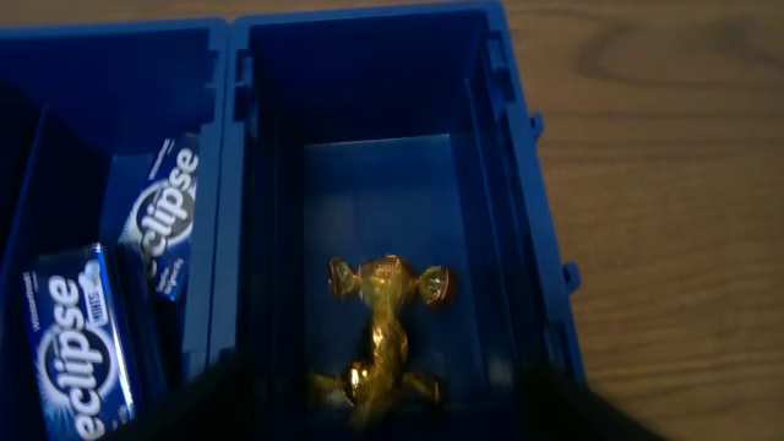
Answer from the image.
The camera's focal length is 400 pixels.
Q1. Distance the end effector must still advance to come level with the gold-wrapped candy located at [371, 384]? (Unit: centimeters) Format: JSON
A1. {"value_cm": 3.4}

